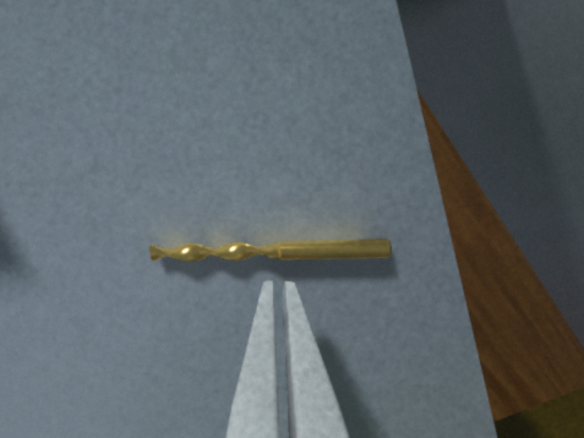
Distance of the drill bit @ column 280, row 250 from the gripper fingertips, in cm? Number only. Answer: 1.3
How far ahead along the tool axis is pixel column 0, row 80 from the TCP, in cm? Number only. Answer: 4.3
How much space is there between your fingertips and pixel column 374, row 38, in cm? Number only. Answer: 7.8
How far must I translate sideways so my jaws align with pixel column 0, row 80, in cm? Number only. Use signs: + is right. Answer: -8.5
